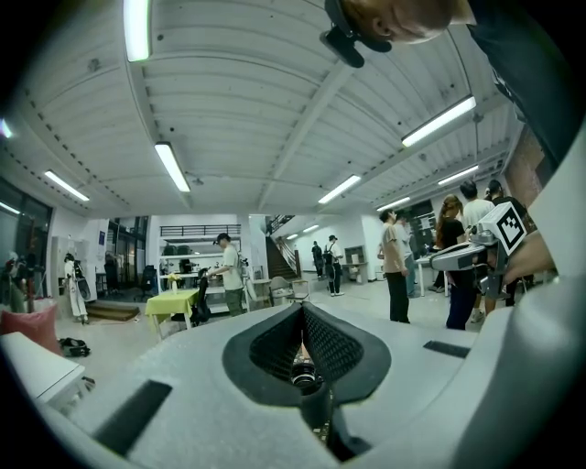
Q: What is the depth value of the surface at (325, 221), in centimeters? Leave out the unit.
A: 572.8
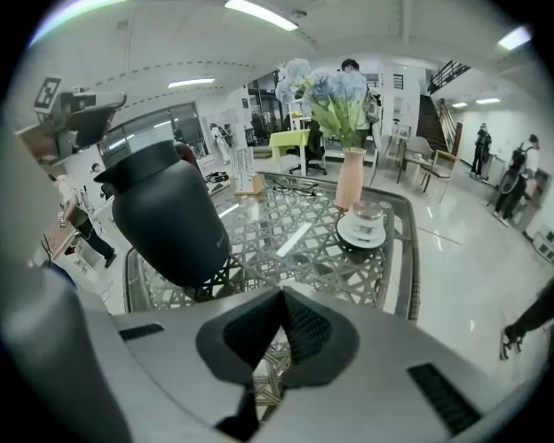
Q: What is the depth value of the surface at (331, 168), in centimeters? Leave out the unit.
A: 243.9
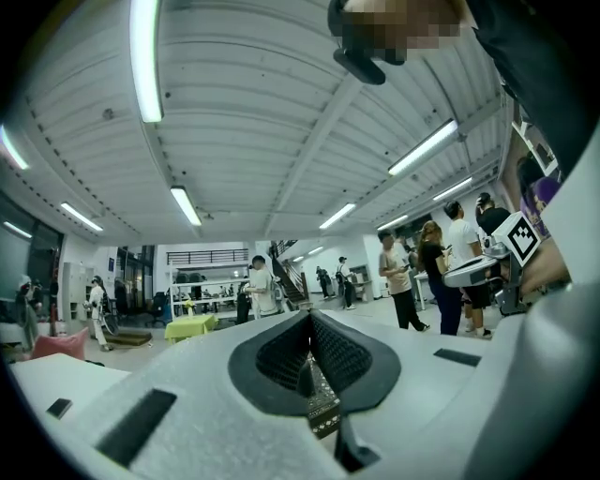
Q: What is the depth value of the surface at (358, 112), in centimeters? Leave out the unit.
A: 130.8
